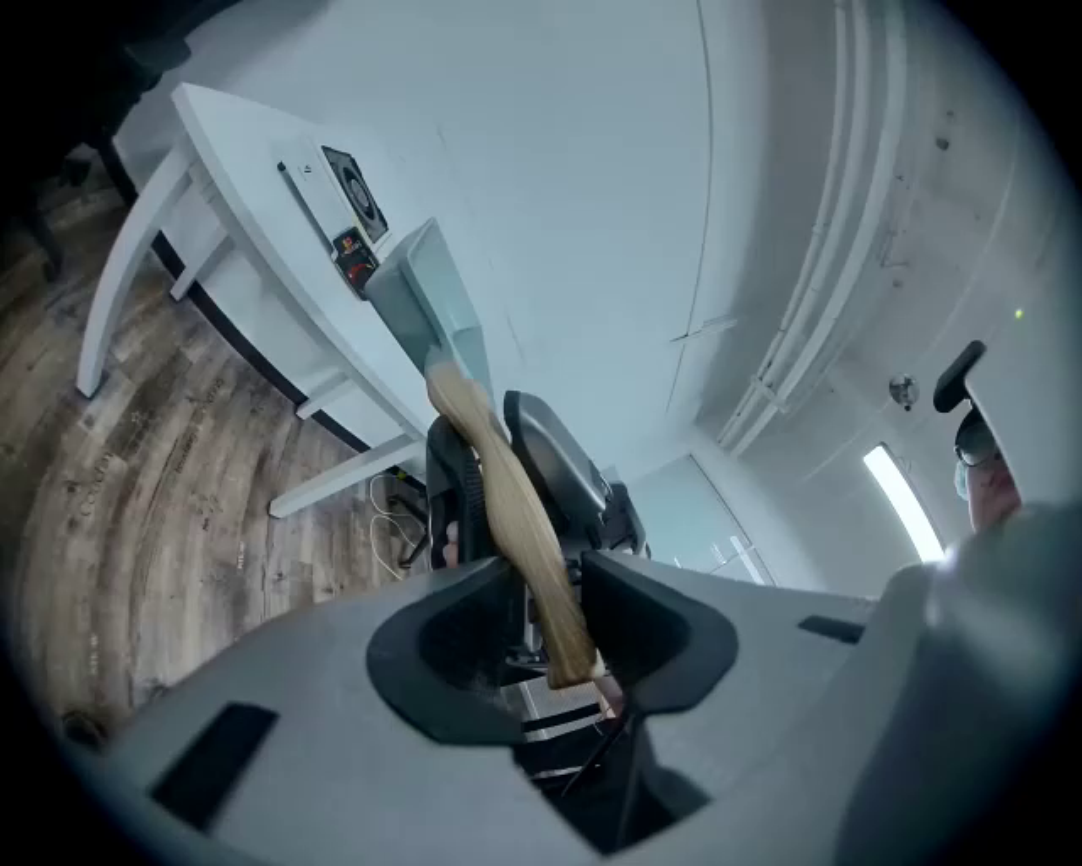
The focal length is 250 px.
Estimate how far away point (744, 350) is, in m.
1.834
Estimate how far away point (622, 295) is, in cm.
113.3
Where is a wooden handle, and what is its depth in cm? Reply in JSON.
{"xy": [519, 525], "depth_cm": 10.2}
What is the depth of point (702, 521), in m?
2.032
